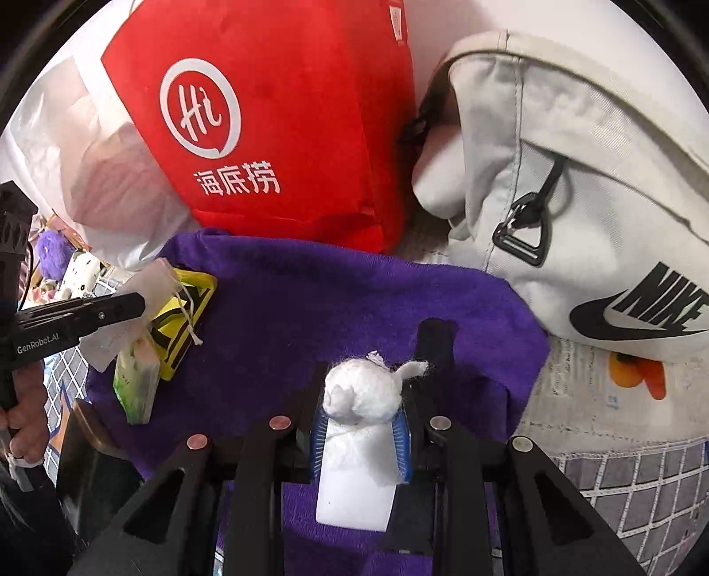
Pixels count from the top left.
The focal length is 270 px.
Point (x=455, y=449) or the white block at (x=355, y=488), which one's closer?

The closer one is point (x=455, y=449).

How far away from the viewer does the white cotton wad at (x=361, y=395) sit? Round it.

It's about 9 cm away.

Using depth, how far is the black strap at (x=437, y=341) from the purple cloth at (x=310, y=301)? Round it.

Approximately 10 cm.

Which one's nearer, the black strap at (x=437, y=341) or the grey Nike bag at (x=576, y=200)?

The grey Nike bag is closest.

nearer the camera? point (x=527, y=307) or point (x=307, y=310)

Point (x=527, y=307) is the nearer one.

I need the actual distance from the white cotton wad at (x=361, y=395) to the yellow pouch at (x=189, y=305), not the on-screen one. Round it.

~19 cm

